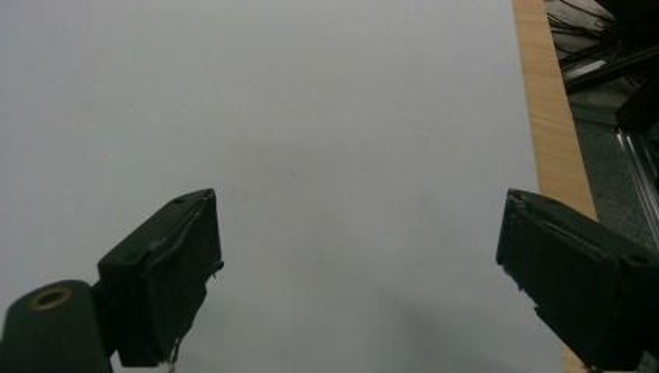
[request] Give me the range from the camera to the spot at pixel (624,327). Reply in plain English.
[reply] In this image, the depth of the spot at pixel (624,327) is roughly 63 millimeters.
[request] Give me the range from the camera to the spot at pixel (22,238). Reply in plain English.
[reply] In this image, the depth of the spot at pixel (22,238) is roughly 136 millimeters.
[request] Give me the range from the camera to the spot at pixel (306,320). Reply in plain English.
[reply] In this image, the depth of the spot at pixel (306,320) is roughly 124 millimeters.
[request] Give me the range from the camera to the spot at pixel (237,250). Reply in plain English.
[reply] In this image, the depth of the spot at pixel (237,250) is roughly 139 millimeters.
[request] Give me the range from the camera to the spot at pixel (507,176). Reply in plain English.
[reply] In this image, the depth of the spot at pixel (507,176) is roughly 169 millimeters.
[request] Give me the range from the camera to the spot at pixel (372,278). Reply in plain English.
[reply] In this image, the depth of the spot at pixel (372,278) is roughly 135 millimeters.
